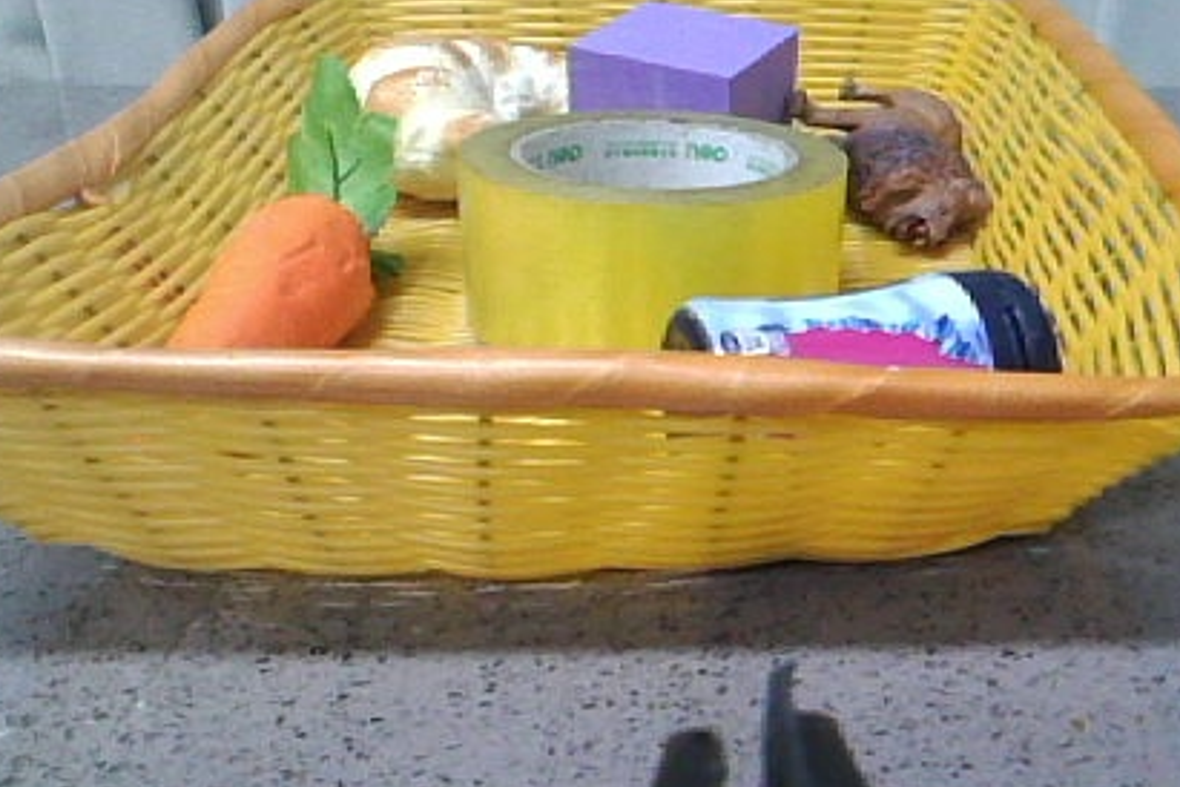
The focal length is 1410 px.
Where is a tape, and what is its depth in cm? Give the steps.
Position in the image: (647, 225)
Opposite edges: (460, 231), (845, 231)
Span in pixels = 845 − 460 = 385 px
True span ≈ 10.6 cm
Depth = focal length × true span ÷ span in pixels = 1410 × 10.6 ÷ 385 = 38.8 cm
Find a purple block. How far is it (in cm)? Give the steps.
Position in the image: (681, 58)
Opposite edges: (569, 53), (799, 66)
Span in pixels = √((799 − 569)² + (66 − 53)²) = 230 px
True span ≈ 8.0 cm
Depth = focal length × true span ÷ span in pixels = 1410 × 8.0 ÷ 230 = 49.0 cm
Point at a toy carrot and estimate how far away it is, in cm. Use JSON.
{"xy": [279, 274], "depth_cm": 36.9}
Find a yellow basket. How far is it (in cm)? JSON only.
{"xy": [567, 469], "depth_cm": 26.1}
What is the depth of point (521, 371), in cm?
24.1
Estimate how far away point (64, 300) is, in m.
0.342
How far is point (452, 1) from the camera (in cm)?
57.4
